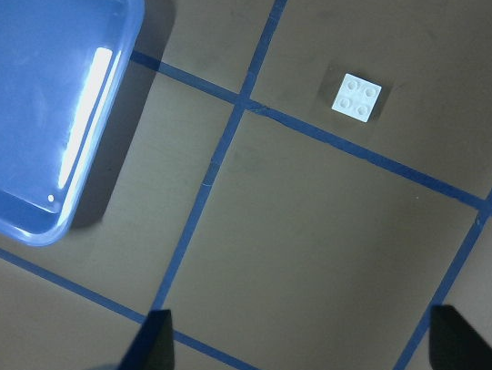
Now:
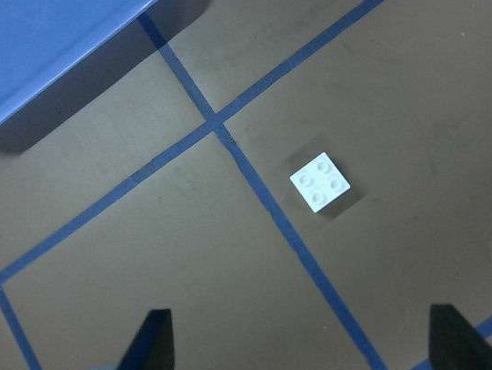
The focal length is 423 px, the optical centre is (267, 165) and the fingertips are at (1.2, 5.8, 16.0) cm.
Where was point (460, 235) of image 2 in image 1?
[478, 72]
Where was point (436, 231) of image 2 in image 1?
[458, 80]
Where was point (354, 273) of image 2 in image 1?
[416, 148]
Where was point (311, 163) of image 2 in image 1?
[342, 87]
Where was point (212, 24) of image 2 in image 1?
[189, 24]
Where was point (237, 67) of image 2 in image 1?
[233, 47]
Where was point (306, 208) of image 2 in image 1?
[355, 122]
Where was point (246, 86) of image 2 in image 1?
[249, 57]
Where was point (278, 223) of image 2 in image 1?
[339, 147]
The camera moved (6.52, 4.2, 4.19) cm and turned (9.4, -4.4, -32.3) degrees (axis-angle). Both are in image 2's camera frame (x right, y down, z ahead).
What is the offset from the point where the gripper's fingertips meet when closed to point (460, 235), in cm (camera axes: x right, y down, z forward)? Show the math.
Same point in image 1: (478, 72)
Lens distortion: small
Without the rotation = (478, 72) rotated by (-9.4, 4.4, 32.3) degrees = (518, 278)
Disparity in x = 518 − 460 = 58 px
Pixels from centre = 518 − 267 = 251 px
Depth = (focal length × move right − pixels from centre × move ahead) ÷ disparity = (423 × 6.52 − 251 × 4.19) ÷ 58 = (2757.96 − 1051.69) ÷ 58 = 1706.27 ÷ 58 = 29.4 cm
Right of the camera = (x − centre x) × depth ÷ focal length = (460 − 267) × 29.4 ÷ 423 = 13.4 cm
Down from the camera = (y − centre y) × depth ÷ focal length = (235 − 165) × 29.4 ÷ 423 = 4.9 cm
Offset = (right, down, depth) − fingertips = (13.4, 4.9, 29.4) − (1.2, 5.8, 16.0) = (12.2, -0.9, 13.4) cm
Would the fingertips close on that exact spot? no
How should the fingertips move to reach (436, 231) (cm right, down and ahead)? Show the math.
Same point in image 1: (458, 80)
Lens distortion: small
Without the rotation = (458, 80) rotated by (-9.4, 4.4, 32.3) degrees = (495, 273)
Disparity in x = 495 − 436 = 59 px
Pixels from centre = 495 − 267 = 228 px
Depth = (focal length × move right − pixels from centre × move ahead) ÷ disparity = (423 × 6.52 − 228 × 4.19) ÷ 59 = (2757.96 − 955.32) ÷ 59 = 1802.64 ÷ 59 = 30.6 cm
Right of the camera = (x − centre x) × depth ÷ focal length = (436 − 267) × 30.6 ÷ 423 = 12.2 cm
Down from the camera = (y − centre y) × depth ÷ focal length = (231 − 165) × 30.6 ÷ 423 = 4.8 cm
Offset = (right, down, depth) − fingertips = (12.2, 4.8, 30.6) − (1.2, 5.8, 16.0) = (11.0, -1.0, 14.6) cm
Would the fingertips close on that exact spot? no
